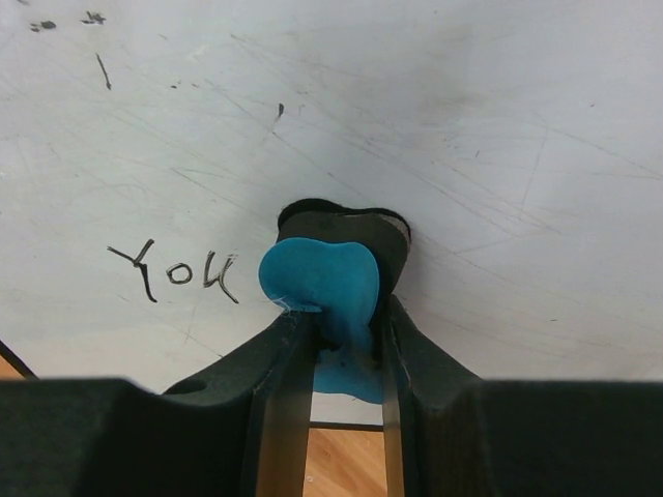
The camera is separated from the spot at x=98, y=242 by 14.6 centimetres.
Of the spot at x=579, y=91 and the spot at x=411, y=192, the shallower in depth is the spot at x=579, y=91.
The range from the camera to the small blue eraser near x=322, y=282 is 11.4 centimetres.
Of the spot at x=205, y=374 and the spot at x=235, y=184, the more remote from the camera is the spot at x=235, y=184.
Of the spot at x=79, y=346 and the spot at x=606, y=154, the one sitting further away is the spot at x=79, y=346.
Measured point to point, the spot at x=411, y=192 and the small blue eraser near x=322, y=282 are 3.3 centimetres apart.
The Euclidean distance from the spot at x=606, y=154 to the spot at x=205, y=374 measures 10.2 centimetres.
